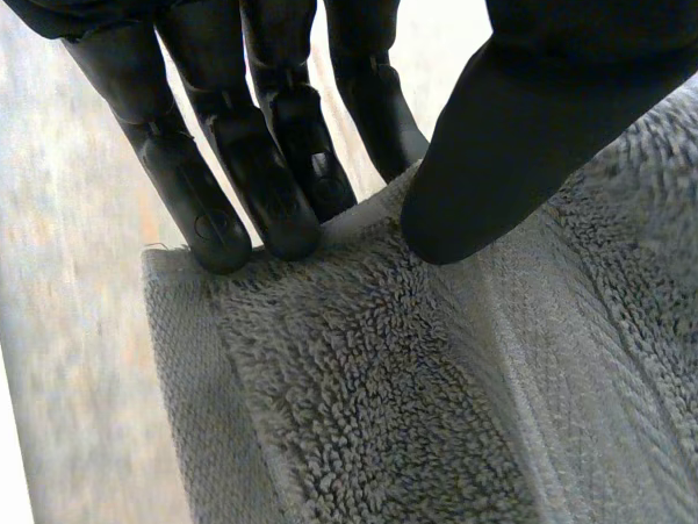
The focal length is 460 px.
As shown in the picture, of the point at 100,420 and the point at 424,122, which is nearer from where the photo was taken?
the point at 100,420

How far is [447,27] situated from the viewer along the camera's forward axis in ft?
2.859

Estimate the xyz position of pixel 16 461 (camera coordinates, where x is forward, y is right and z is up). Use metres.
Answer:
(0.567, -0.421, -0.254)

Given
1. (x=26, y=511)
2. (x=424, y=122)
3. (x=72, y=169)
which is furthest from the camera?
(x=424, y=122)

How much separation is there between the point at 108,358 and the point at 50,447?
0.131m

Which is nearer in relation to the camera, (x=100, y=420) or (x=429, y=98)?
(x=100, y=420)

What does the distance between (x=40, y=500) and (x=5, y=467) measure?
64 millimetres

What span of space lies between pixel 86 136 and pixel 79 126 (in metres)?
0.021

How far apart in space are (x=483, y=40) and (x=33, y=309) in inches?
35.19

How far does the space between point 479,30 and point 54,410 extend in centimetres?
95.9

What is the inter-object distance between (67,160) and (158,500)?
1.663ft

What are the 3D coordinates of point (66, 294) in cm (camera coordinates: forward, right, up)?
(63.6, -40.0, -4.6)

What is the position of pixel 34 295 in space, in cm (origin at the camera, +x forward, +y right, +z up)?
(62.8, -44.1, -4.7)

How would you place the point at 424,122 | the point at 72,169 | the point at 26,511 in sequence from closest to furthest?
the point at 26,511, the point at 72,169, the point at 424,122

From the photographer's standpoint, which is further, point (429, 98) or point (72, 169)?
point (429, 98)

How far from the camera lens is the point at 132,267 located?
66.2 cm

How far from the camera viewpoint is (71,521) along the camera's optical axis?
1.888 feet

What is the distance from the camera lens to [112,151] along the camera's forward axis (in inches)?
27.35

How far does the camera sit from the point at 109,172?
0.687 metres

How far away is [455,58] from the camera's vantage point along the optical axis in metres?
0.856

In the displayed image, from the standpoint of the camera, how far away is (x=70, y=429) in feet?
1.964

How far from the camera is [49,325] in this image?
62.2 centimetres

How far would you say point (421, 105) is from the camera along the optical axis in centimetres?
81.9
